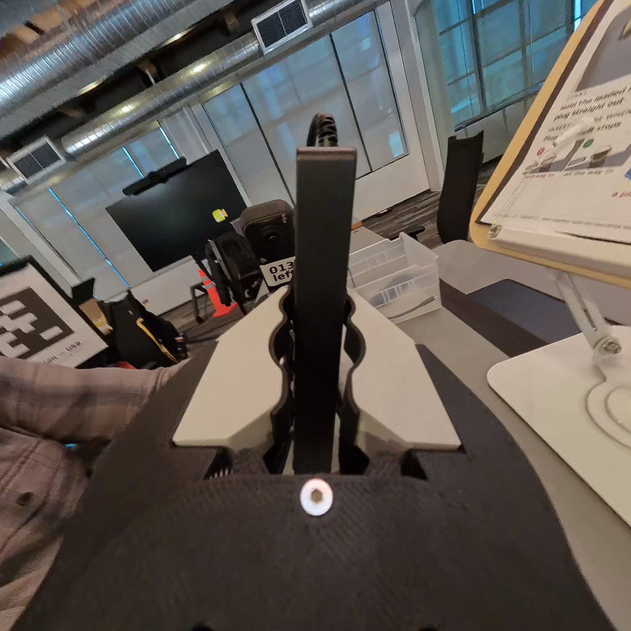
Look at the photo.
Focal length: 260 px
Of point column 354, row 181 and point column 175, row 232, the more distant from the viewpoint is point column 175, row 232.
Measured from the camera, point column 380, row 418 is 6.8 cm away.
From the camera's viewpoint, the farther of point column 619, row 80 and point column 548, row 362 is point column 548, row 362.
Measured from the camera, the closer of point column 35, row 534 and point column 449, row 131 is point column 35, row 534.
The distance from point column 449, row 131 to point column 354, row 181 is 558.9 cm.
